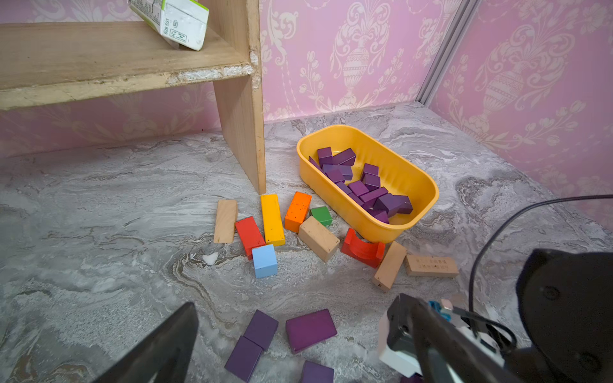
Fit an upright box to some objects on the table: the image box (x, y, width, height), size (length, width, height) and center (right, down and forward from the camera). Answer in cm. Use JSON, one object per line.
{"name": "light blue block", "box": [252, 244, 25, 34], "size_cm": [3.1, 2.9, 3.0], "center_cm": [-5.8, 9.4, 30.3]}
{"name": "natural wooden block", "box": [298, 216, 42, 46], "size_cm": [6.1, 3.1, 3.0], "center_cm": [1.8, 7.2, 33.4]}
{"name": "natural wooden block", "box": [405, 253, 54, 25], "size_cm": [7.8, 2.6, 1.5], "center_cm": [18.9, 10.9, 33.3]}
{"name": "natural wooden block", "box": [213, 200, 25, 43], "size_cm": [5.8, 3.0, 2.4], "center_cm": [-12.8, 4.5, 34.3]}
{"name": "orange block", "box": [284, 192, 28, 41], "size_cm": [5.8, 3.0, 3.0], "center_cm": [-1.3, 3.5, 36.4]}

